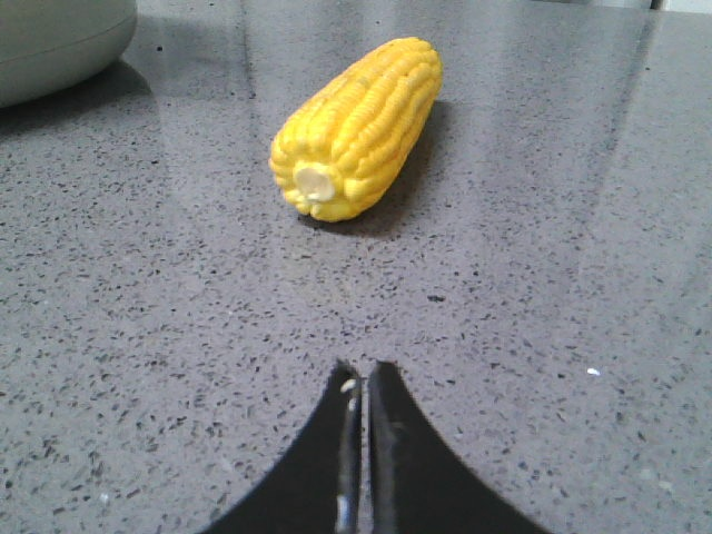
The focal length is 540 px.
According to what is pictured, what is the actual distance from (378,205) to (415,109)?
5.0 centimetres

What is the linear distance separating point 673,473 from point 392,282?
0.105 metres

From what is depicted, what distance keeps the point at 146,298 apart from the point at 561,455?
0.145 meters

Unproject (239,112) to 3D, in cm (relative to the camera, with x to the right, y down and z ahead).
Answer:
(-7.3, -8.6, 33.1)

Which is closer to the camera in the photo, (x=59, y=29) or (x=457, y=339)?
(x=457, y=339)

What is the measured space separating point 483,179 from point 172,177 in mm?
153

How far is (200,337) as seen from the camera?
0.181m

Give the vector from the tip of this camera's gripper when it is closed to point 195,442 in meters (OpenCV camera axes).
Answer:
(-0.046, 0.019, 0.033)

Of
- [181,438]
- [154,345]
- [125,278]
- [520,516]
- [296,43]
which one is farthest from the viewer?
[296,43]

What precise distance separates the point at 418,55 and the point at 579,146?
10.2cm

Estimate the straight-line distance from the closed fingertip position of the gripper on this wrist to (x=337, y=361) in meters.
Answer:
0.058

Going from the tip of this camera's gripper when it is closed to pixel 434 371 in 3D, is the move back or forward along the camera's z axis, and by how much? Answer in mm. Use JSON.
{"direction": "forward", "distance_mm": 55}

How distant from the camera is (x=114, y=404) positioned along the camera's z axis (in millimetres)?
160

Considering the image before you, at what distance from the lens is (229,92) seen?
357 mm

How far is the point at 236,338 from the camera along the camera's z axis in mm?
181

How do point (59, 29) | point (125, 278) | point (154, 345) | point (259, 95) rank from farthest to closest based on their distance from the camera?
1. point (259, 95)
2. point (59, 29)
3. point (125, 278)
4. point (154, 345)

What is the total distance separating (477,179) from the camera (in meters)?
0.272

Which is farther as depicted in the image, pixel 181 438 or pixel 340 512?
pixel 181 438

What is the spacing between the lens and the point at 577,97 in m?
0.364

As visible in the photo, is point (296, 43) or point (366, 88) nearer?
point (366, 88)

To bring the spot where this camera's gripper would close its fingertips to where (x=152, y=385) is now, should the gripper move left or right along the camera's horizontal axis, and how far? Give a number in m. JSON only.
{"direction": "left", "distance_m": 0.063}

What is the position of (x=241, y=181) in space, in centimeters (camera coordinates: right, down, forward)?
(-5.8, -3.6, 26.5)

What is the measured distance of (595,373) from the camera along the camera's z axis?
0.569 feet

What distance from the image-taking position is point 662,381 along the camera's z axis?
0.172 m

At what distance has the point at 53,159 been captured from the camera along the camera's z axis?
27.7cm

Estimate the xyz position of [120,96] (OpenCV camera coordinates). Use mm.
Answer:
(-151, -100, 345)

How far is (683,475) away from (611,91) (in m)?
0.295
